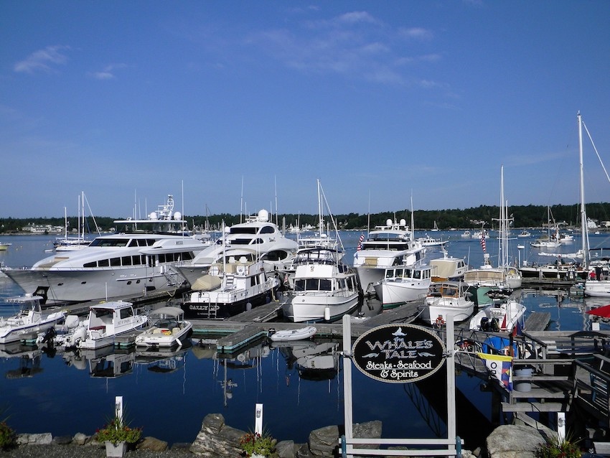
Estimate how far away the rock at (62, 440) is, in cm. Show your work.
Endpoints: (52, 440), (72, 440)
Physical span ≈ 41.3 cm
Span in pixels = 72 - 52 = 20 px
Focal length ≈ 500 px
Depth = focal length · physical span / span in pixels = 500 · 41.3 / 20 = 1032.5 cm
